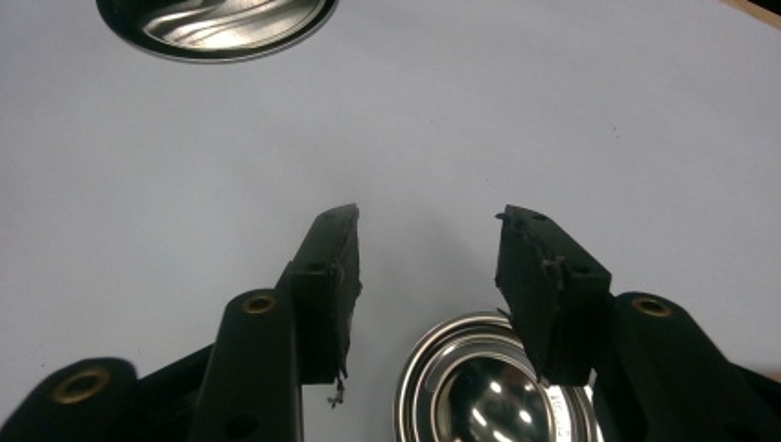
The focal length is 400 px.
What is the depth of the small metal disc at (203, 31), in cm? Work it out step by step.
True size ≈ 11.4 cm
Edges: (113, 31), (315, 31)
Size in pixels = 315 − 113 = 202 px
Depth = focal length × true size ÷ size in pixels = 400 × 11.4 ÷ 202 = 22.6 cm
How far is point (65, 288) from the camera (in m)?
0.160
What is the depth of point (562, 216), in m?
0.194
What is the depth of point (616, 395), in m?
0.065
